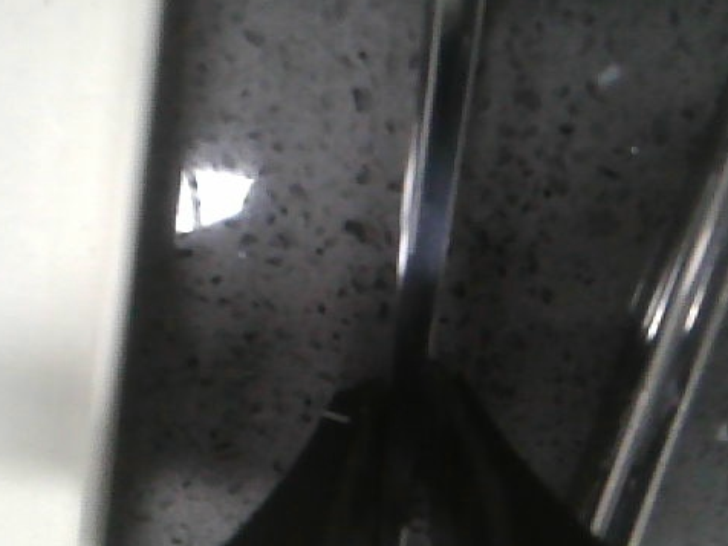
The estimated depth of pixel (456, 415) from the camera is 10.2 cm.
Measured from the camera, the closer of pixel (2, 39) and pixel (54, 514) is pixel (2, 39).
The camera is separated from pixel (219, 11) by 10.5 cm.
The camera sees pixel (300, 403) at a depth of 12.4 cm.
